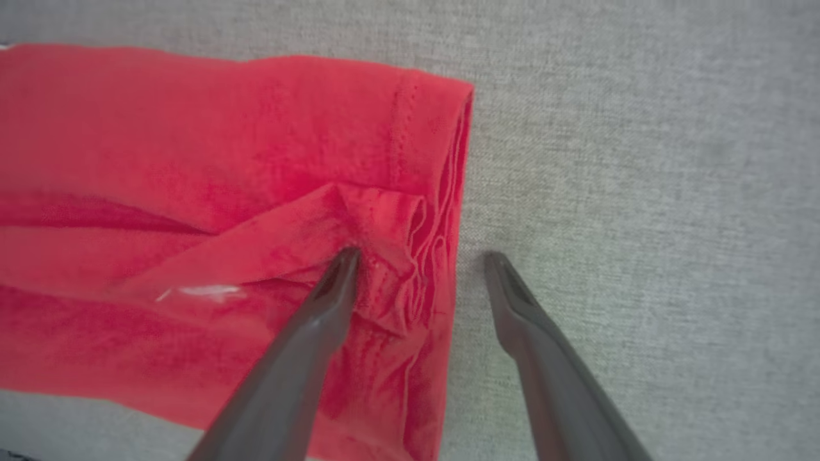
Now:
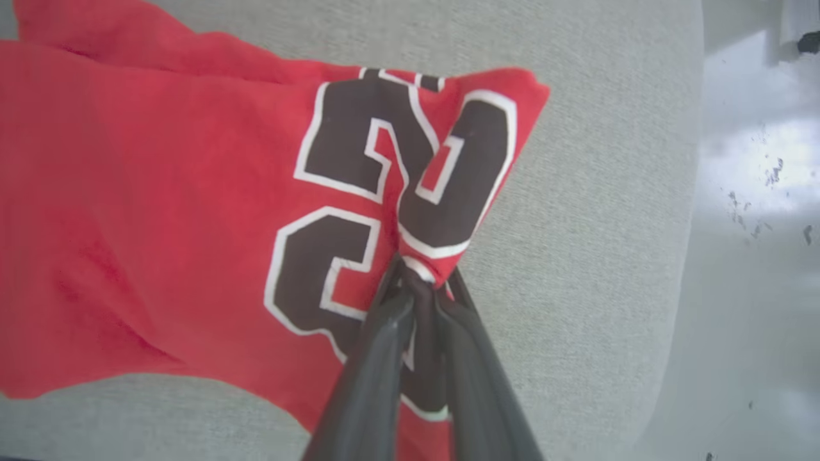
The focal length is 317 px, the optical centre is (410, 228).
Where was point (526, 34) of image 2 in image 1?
out of view
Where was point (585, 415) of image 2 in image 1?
out of view
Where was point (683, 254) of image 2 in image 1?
out of view
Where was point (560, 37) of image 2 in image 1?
out of view
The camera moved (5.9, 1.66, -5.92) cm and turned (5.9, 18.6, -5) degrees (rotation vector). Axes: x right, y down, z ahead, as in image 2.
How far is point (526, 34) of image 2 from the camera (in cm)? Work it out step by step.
Match in image 1: out of view, so can't triangulate
Estimated depth ≈ 19.5 cm
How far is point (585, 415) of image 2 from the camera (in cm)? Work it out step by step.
Match in image 1: out of view, so can't triangulate
Estimated depth ≈ 21.6 cm
